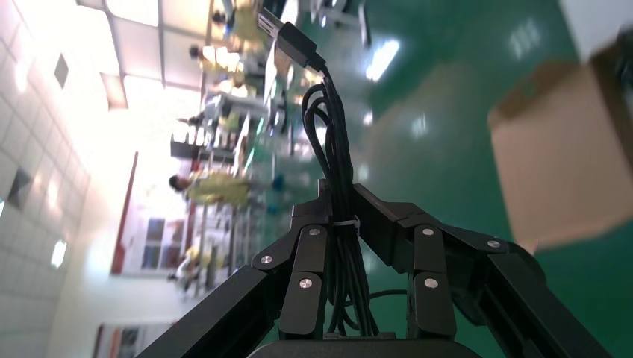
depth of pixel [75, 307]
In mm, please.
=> 4486
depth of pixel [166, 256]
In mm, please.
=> 5056
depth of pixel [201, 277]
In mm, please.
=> 5084
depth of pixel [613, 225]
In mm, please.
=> 447
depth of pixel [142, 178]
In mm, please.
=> 5273
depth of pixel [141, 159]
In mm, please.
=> 5363
